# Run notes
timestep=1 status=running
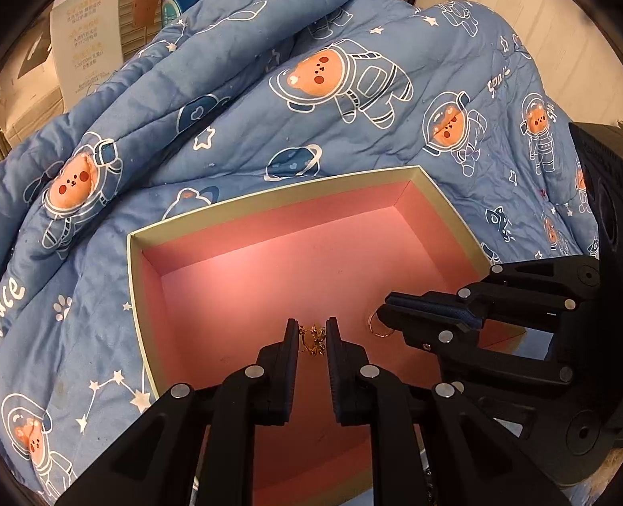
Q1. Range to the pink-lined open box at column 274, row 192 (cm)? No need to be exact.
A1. 13 centimetres

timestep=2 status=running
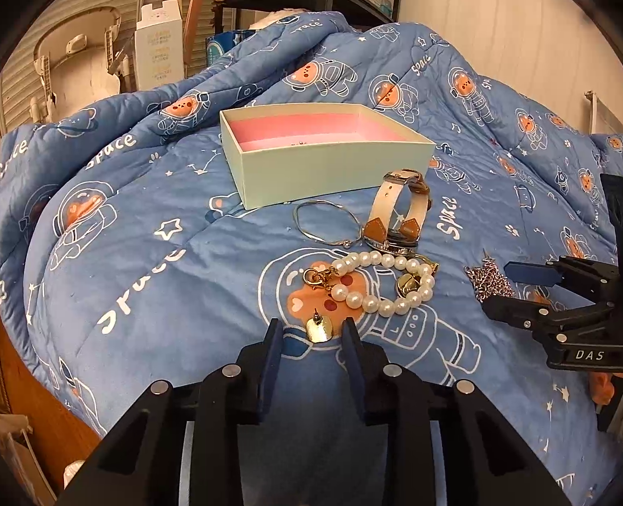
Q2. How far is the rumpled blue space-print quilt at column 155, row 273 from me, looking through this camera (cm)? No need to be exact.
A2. 13 centimetres

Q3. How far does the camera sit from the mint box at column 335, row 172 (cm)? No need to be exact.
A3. 20 centimetres

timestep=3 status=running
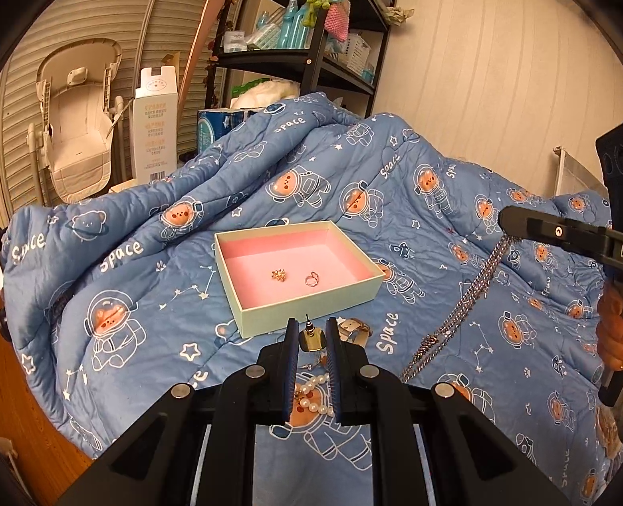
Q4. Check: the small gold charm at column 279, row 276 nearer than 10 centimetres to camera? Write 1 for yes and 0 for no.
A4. 0

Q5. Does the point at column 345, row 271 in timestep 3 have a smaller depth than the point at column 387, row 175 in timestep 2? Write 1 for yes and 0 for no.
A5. 0

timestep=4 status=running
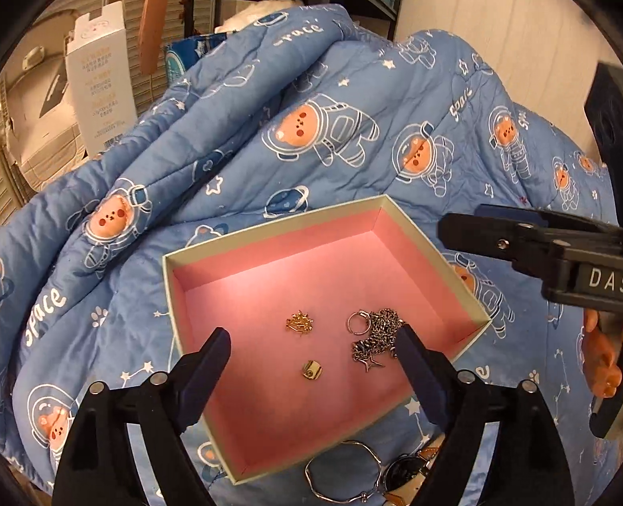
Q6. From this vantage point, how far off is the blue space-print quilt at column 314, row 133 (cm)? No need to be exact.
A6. 22 centimetres

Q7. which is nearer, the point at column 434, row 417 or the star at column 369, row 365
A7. the point at column 434, row 417

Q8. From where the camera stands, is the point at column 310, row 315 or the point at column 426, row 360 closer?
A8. the point at column 426, row 360

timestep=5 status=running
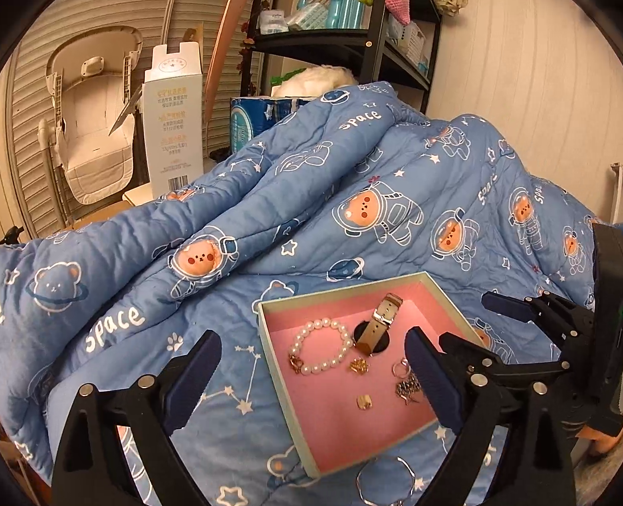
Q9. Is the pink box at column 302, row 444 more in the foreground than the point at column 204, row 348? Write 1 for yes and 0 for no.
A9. 0

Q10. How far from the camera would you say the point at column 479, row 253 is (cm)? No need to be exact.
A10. 34 centimetres

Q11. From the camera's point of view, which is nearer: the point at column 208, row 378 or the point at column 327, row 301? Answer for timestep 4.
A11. the point at column 208, row 378

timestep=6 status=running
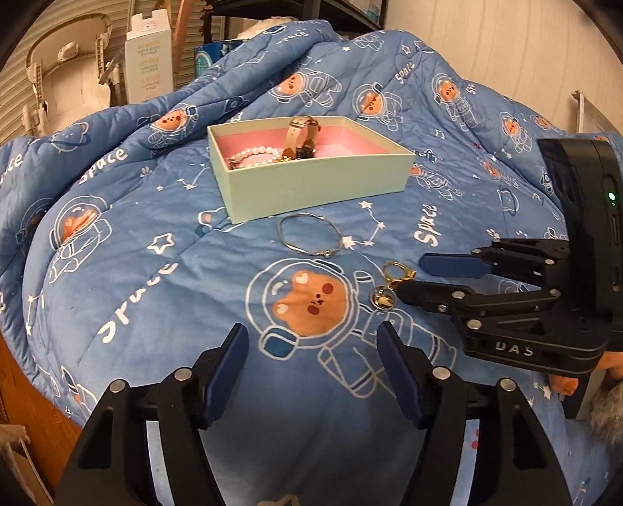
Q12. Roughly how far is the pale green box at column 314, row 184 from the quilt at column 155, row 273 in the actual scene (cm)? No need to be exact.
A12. 15 centimetres

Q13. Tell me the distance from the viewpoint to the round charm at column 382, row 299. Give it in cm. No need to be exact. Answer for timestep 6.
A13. 16 centimetres

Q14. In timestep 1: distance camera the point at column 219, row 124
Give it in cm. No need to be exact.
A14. 16 centimetres

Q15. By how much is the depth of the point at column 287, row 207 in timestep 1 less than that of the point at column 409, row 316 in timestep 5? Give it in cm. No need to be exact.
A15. 13 centimetres

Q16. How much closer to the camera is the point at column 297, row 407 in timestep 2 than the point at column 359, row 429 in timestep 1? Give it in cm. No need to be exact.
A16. 3 centimetres

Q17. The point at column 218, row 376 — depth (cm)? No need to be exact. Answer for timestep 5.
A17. 18 centimetres

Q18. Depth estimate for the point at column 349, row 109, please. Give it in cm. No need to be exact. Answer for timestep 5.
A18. 35 centimetres

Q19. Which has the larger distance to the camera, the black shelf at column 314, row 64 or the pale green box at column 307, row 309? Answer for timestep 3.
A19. the black shelf

